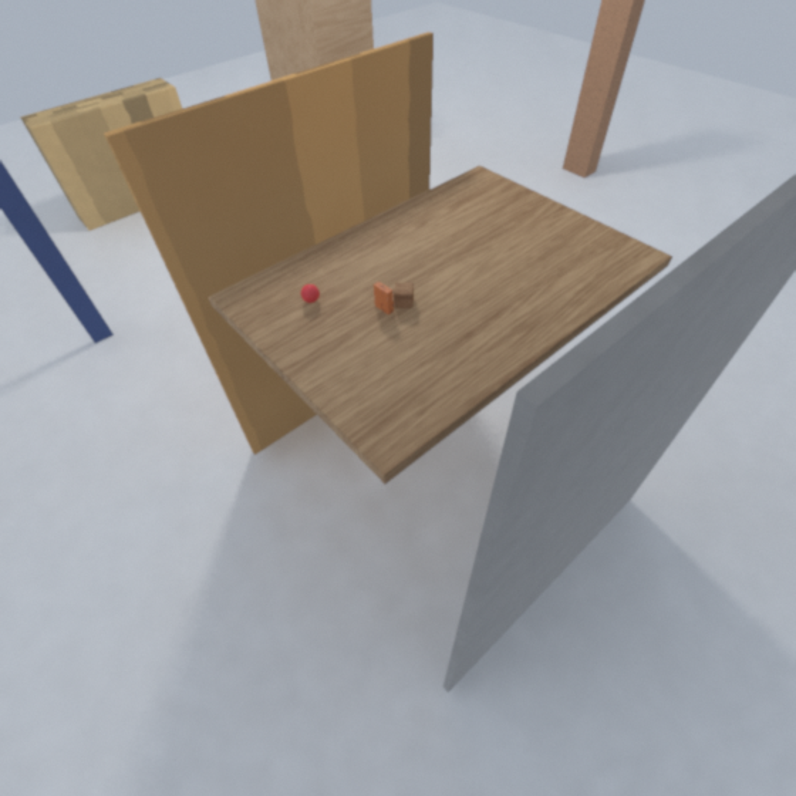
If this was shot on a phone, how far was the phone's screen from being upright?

Approximately 51 deg.

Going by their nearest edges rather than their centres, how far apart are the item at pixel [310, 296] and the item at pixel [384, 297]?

Approximately 11.9cm.

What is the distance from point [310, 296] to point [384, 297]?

Approximately 15.9cm.

